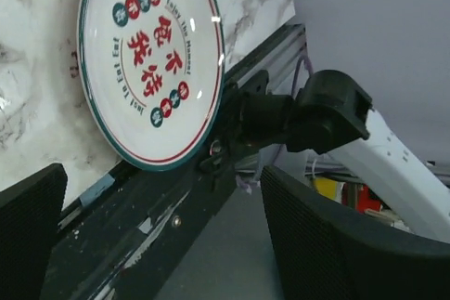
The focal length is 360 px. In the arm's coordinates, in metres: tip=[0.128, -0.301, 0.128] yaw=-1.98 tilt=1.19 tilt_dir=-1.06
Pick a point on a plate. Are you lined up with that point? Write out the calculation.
Plate: pixel (151, 56)
Going straight down, the gripper lands at: (1, 153)
Offset right in the image: about 0.135 m
Offset up in the image: about 0.073 m
Image right, in the arm's axes = (cos(yaw), sin(yaw)) = (cos(-1.98), sin(-1.98)) = (-0.398, -0.917)
Image up, in the arm's axes = (-sin(yaw), cos(yaw)) = (0.917, -0.398)
Move = offset right * image right + offset up * image up = 0.135 * (-0.398, -0.917) + 0.073 * (0.917, -0.398) = (0.013, -0.153) m
Target = tip + move = (0.128, -0.301) + (0.013, -0.153) = (0.141, -0.454) m
Distance to move = sqrt(0.013^2 + (-0.153)^2) = 0.154 m
Lined up (within 0.02 m)? 0.154 >= 0.02, so no
